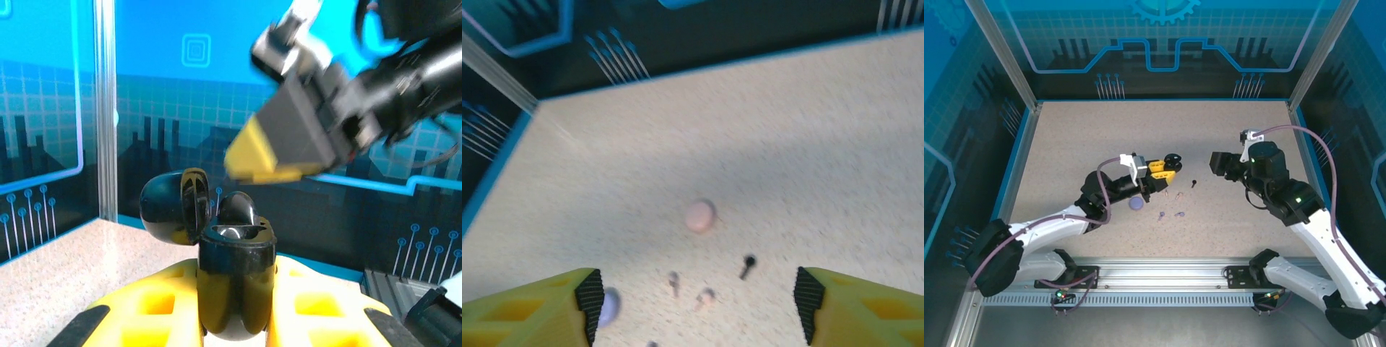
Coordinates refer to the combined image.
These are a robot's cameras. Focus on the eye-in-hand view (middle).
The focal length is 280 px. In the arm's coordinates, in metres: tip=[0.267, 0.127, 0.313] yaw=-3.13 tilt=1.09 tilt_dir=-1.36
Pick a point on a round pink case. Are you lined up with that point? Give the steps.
Round pink case: at (700, 215)
Going straight down, the gripper lands at: (788, 341)
Error right in the picture: about -0.098 m
Error up in the picture: about 0.170 m
Picture right, in the arm's axes = (cos(yaw), sin(yaw)) = (cos(-3.13), sin(-3.13)) = (-1.000, -0.012)
Picture up, in the arm's axes = (-sin(yaw), cos(yaw)) = (0.012, -1.000)
Move = error right * picture right + error up * picture up = -0.098 * (-1.000, -0.012) + 0.170 * (0.012, -1.000) = (0.100, -0.169) m
Goal = tip + move = (0.267, 0.127) + (0.100, -0.169) = (0.367, -0.042) m
Distance to move = sqrt(0.100^2 + (-0.169)^2) = 0.196 m
Lined up (within 0.02 m)? 0.196 >= 0.02, so no
